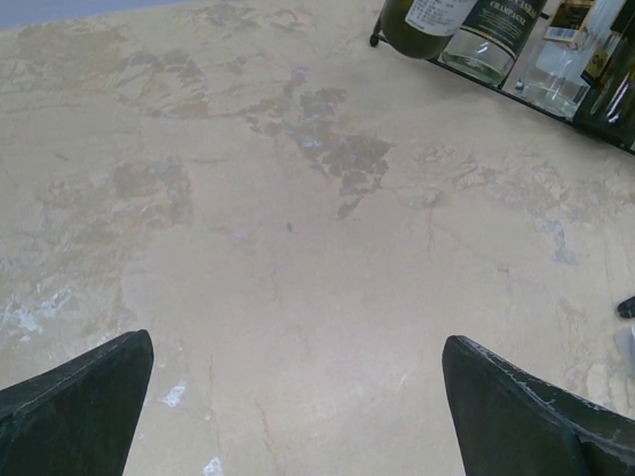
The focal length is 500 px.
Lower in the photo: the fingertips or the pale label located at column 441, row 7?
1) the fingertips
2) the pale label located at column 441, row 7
1
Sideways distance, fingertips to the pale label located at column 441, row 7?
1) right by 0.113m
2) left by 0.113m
1
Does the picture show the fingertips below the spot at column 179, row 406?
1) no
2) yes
1
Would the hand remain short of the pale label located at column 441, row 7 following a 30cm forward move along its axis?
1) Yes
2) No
1
